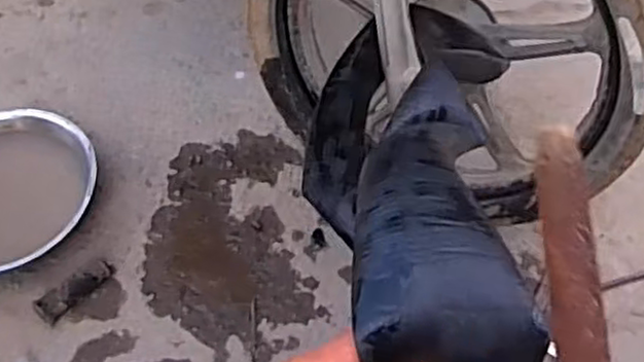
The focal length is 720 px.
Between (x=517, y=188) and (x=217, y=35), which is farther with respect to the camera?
(x=217, y=35)

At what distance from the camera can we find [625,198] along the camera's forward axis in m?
1.152

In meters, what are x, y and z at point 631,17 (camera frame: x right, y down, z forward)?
(0.320, -0.169, 0.770)

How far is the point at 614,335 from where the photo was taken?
1.017 metres

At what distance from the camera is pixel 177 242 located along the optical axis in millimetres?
1058

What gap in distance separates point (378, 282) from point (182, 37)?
104.1 cm

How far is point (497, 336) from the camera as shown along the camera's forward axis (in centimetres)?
32.0

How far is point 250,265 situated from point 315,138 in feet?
0.945

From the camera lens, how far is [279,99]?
42.85 inches

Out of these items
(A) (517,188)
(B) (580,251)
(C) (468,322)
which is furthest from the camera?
(A) (517,188)

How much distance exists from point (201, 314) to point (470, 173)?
430 mm

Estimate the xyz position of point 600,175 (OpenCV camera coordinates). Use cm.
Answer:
(33.5, -0.6, 88.9)

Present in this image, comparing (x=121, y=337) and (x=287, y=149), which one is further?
(x=287, y=149)

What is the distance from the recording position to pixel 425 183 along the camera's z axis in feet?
1.206

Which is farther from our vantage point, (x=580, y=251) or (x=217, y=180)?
(x=217, y=180)

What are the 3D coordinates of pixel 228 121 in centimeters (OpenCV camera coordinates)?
(-15.7, -9.8, 119.3)

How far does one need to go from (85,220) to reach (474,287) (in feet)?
2.740

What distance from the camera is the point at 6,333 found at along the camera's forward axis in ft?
3.137

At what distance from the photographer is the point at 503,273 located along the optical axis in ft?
1.070

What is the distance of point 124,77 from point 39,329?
1.584 ft

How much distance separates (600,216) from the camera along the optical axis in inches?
44.40

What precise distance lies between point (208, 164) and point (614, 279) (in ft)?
2.088

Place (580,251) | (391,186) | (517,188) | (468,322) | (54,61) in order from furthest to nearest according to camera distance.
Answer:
(54,61) → (517,188) → (391,186) → (468,322) → (580,251)
